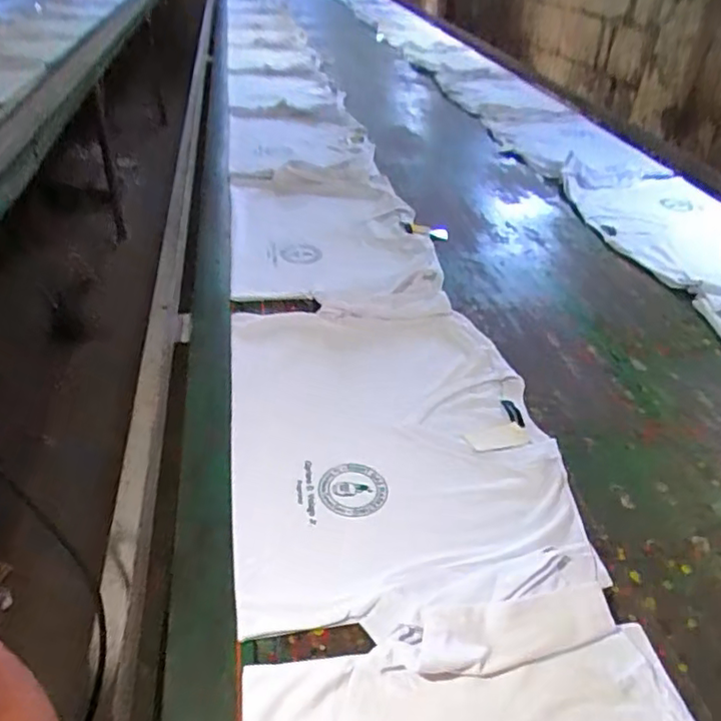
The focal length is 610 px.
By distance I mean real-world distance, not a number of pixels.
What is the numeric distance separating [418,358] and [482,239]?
17.12 inches

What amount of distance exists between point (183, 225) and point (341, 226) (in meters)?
0.314

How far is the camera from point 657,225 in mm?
1273

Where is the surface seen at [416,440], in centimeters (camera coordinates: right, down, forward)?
(6.6, 9.5, 73.5)

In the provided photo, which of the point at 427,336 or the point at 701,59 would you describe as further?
the point at 701,59

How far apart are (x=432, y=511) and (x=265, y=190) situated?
0.912 m

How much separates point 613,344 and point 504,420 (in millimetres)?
235

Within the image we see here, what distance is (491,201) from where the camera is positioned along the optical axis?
131.9cm

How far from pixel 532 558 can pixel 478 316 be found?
1.514ft

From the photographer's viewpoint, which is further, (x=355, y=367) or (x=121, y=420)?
(x=121, y=420)

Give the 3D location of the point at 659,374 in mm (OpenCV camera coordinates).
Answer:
(418, 19, 859)

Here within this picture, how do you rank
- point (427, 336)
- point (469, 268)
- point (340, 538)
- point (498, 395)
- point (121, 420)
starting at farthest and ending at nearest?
1. point (121, 420)
2. point (469, 268)
3. point (427, 336)
4. point (498, 395)
5. point (340, 538)

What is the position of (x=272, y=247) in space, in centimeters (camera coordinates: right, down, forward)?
(-15.5, -19.9, 109.0)

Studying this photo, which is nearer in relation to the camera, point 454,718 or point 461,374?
point 454,718

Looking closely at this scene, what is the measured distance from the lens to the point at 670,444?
2.464 ft

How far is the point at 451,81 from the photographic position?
2.130 meters

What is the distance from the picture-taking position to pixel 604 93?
2.455m

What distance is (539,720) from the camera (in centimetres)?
48.1

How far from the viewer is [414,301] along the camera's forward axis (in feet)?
3.221

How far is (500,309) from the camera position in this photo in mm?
985

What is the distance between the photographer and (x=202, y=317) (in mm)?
957

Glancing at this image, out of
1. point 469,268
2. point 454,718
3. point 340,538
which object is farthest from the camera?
point 469,268

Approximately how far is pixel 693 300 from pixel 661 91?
1.395 meters
